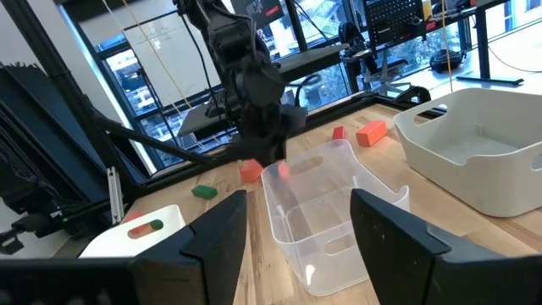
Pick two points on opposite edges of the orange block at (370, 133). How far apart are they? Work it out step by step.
Physical span: about 6.9 cm
Edge pixels: (358, 142), (385, 124)
Span in the image = sqrt((385 - 358)^2 + (142 - 124)^2) = 32 px
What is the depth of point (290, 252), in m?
0.256
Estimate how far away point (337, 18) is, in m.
3.015
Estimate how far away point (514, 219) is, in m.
0.286
